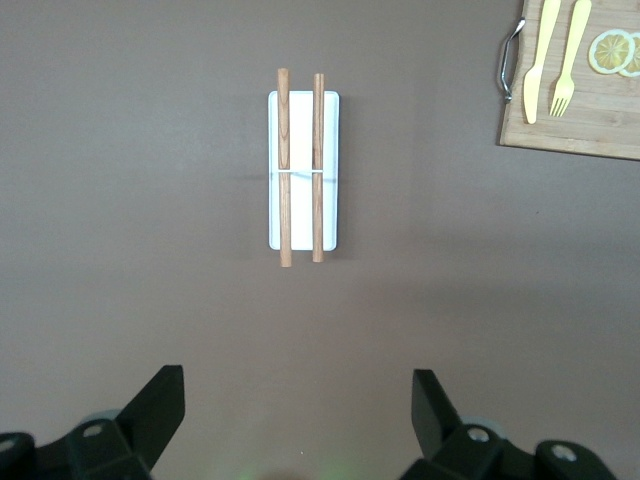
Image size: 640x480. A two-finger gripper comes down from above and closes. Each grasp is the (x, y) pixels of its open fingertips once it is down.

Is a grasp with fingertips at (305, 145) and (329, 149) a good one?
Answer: Yes

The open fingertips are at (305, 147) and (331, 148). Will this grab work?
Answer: Yes

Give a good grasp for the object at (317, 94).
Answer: [[306, 170], [328, 171]]

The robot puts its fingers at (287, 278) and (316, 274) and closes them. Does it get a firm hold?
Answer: No

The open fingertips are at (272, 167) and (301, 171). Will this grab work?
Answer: Yes

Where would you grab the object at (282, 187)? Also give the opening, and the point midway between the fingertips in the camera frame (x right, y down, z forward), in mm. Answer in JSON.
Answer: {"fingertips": [[273, 171], [301, 171]], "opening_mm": 37, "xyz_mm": [-46, -94, 501]}

